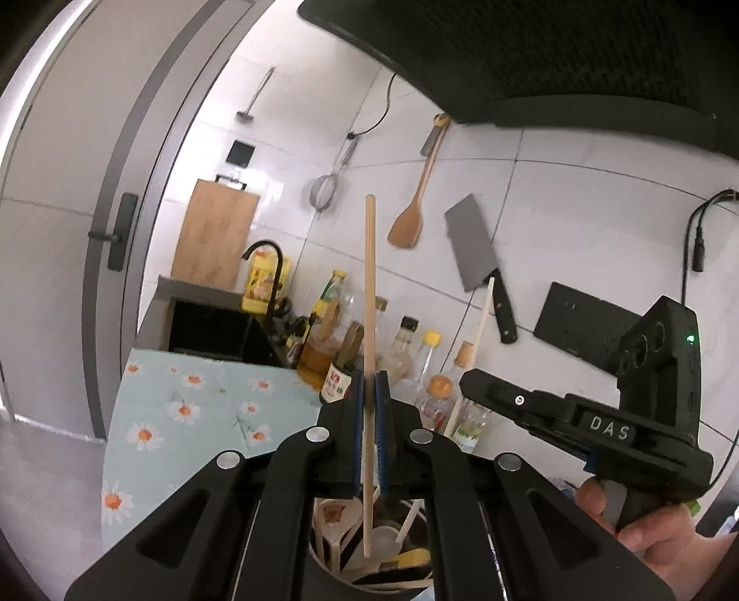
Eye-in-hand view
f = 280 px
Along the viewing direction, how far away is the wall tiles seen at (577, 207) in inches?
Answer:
The wall tiles seen at (577, 207) sits about 13.6 inches away.
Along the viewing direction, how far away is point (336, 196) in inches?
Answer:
Point (336, 196) sits about 38.2 inches away.
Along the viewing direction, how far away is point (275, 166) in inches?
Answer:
Point (275, 166) sits about 36.4 inches away.
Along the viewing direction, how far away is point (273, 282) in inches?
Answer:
Point (273, 282) sits about 39.4 inches away.
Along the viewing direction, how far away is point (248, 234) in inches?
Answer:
Point (248, 234) sits about 37.5 inches away.
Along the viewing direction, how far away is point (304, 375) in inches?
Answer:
Point (304, 375) sits about 26.4 inches away.
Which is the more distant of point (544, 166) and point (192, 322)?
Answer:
Point (192, 322) is the farther one.
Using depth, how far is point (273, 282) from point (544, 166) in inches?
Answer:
~36.0 inches
